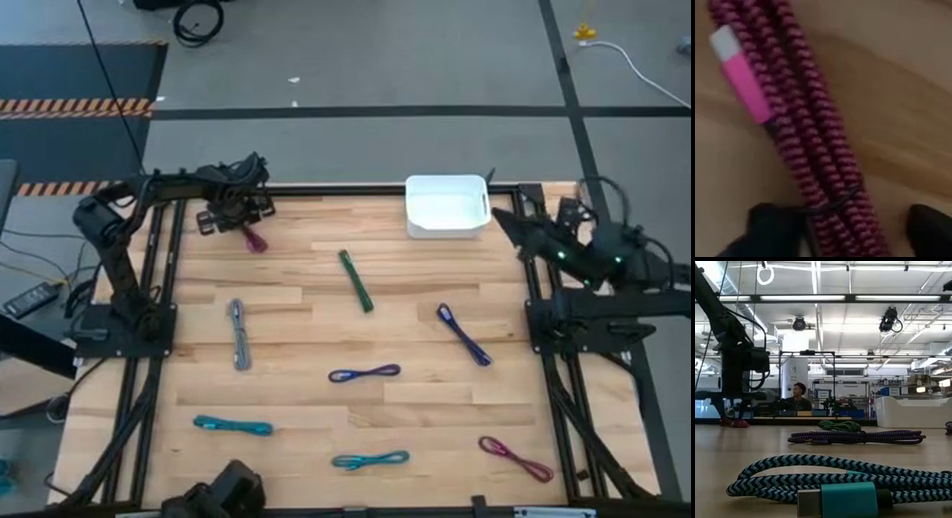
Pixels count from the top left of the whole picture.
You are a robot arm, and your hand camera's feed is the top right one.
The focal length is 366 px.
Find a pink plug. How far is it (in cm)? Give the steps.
Position in the image: (739, 74)
Edge pixels: (716, 29), (764, 121)
Span in pixels = sqrt((764 - 716)^2 + (121 - 29)^2) = 104 px
Physical span ≈ 2.3 cm
Depth = focal length * physical span / span in pixels = 366 * 2.3 / 104 = 8.1 cm
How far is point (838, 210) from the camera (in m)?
0.091
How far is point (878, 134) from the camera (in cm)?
9.7
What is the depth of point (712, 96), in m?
0.092
